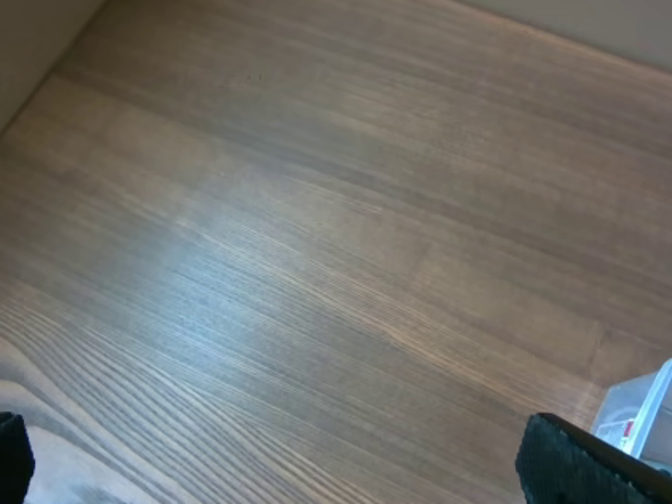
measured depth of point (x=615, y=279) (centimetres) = 48.7
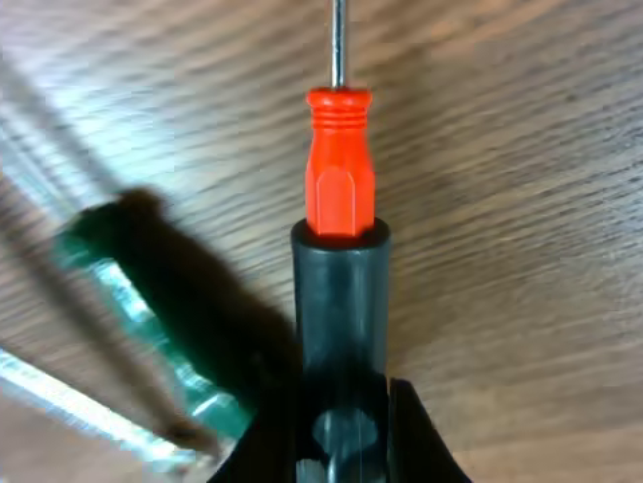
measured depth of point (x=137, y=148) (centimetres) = 9.2
